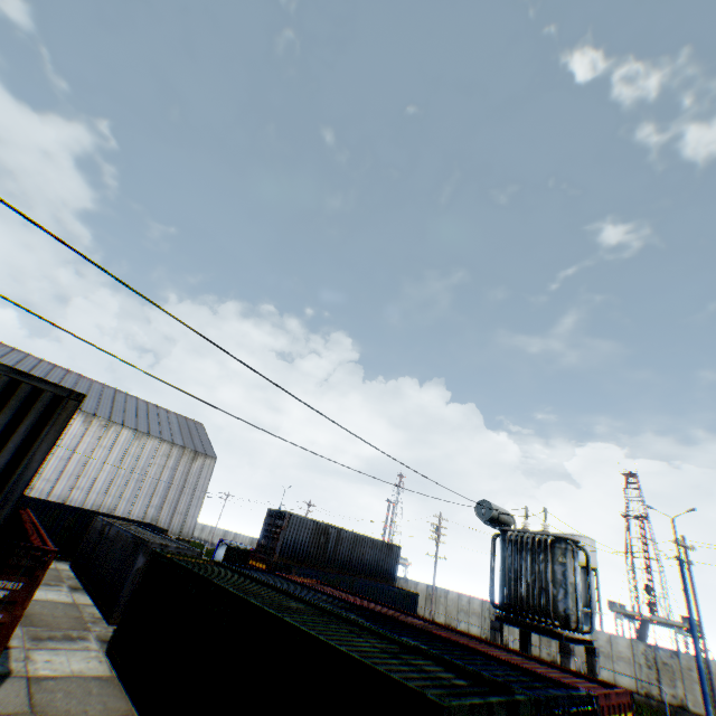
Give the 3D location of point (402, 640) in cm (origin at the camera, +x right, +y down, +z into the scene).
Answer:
(92, 588, 745)

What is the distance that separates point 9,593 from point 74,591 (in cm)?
1350

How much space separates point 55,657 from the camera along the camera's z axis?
10.3m

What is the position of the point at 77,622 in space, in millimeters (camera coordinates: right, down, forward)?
(-10446, 9862, 13344)

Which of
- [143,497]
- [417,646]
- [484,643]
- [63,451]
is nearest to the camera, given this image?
[417,646]

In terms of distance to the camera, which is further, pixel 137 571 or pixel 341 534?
pixel 341 534

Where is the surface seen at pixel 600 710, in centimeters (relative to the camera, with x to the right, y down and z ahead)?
(482, 702, 712)

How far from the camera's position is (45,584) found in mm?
17156

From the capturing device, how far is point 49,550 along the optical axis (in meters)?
7.84

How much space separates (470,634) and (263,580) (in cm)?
683

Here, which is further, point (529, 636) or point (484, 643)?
point (529, 636)

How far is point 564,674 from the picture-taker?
898cm

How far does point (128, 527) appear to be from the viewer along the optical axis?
70.3 ft

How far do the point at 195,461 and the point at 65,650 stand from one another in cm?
3554

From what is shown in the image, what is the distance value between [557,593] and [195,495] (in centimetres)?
4131

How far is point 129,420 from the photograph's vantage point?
42438mm

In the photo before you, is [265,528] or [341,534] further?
[341,534]

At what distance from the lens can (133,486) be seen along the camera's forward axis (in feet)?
127

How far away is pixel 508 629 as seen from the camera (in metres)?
29.8

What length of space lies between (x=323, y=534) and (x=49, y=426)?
22.2 meters

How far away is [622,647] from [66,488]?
47980mm

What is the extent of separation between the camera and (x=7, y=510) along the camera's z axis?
650cm

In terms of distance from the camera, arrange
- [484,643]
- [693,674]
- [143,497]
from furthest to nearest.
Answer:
[143,497] > [693,674] > [484,643]
